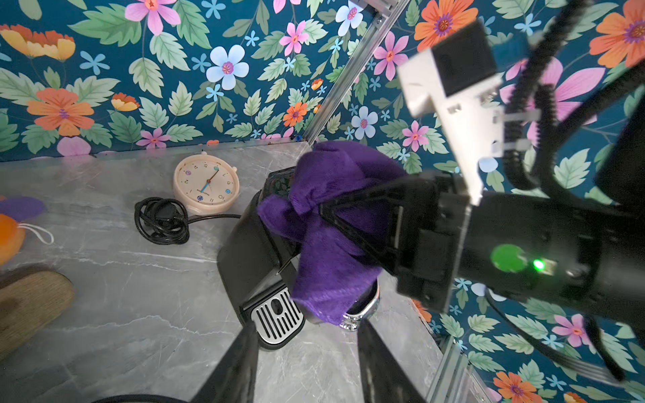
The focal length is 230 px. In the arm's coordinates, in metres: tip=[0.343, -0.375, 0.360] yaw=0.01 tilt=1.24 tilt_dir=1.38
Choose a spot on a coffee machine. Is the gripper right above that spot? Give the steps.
Coffee machine: pixel (245, 251)
Spot straight below the gripper: (191, 387)
Gap right in the picture ≈ 0.010 m
Gap up in the picture ≈ 0.146 m
Picture right, in the arm's axes = (cos(yaw), sin(yaw)) = (cos(0.01), sin(0.01)) = (1.000, 0.010)
Picture up, in the arm's axes = (-sin(yaw), cos(yaw)) = (-0.010, 1.000)
Move = gap right * picture right + gap up * picture up = 0.010 * (1.000, 0.010) + 0.146 * (-0.010, 1.000) = (0.009, 0.146) m
Target = tip + move = (0.343, -0.375) + (0.009, 0.146) = (0.352, -0.229) m
Length of the move = sqrt(0.009^2 + 0.146^2) = 0.146 m
Lined up (within 0.02 m)? 0.146 >= 0.02, so no
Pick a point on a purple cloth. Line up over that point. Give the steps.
Purple cloth: pixel (331, 271)
Spot straight below the gripper: (191, 387)
Gap right in the picture ≈ 0.036 m
Gap up in the picture ≈ 0.047 m
Picture right, in the arm's axes = (cos(yaw), sin(yaw)) = (cos(0.01), sin(0.01)) = (1.000, 0.010)
Picture up, in the arm's axes = (-sin(yaw), cos(yaw)) = (-0.010, 1.000)
Move = gap right * picture right + gap up * picture up = 0.036 * (1.000, 0.010) + 0.047 * (-0.010, 1.000) = (0.036, 0.047) m
Target = tip + move = (0.343, -0.375) + (0.036, 0.047) = (0.379, -0.328) m
Length of the move = sqrt(0.036^2 + 0.047^2) = 0.059 m
Lined up before moving (within 0.02 m)? 0.059 >= 0.02, so no
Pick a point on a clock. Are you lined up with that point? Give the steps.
Clock: pixel (206, 182)
Spot straight below the gripper: (191, 387)
Gap right in the picture ≈ -0.078 m (measured parallel to the ground, though from here the point appears right of the landing spot)
Gap up in the picture ≈ 0.310 m
Picture right, in the arm's axes = (cos(yaw), sin(yaw)) = (cos(0.01), sin(0.01)) = (1.000, 0.010)
Picture up, in the arm's axes = (-sin(yaw), cos(yaw)) = (-0.010, 1.000)
Move = gap right * picture right + gap up * picture up = -0.078 * (1.000, 0.010) + 0.310 * (-0.010, 1.000) = (-0.081, 0.309) m
Target = tip + move = (0.343, -0.375) + (-0.081, 0.309) = (0.262, -0.066) m
Length of the move = sqrt((-0.081)^2 + 0.309^2) = 0.319 m
Lined up (within 0.02 m)? 0.319 >= 0.02, so no
